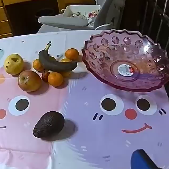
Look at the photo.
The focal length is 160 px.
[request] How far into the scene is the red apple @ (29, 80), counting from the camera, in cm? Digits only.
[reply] 44.6
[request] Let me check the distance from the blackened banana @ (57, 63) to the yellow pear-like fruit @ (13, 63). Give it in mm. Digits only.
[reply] 146
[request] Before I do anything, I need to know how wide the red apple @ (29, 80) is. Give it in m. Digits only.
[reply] 0.071
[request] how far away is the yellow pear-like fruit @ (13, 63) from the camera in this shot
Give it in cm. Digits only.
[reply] 49.5
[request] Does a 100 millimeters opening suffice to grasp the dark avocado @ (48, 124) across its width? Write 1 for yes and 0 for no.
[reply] 1
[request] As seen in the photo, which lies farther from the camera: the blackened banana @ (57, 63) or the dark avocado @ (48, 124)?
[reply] blackened banana
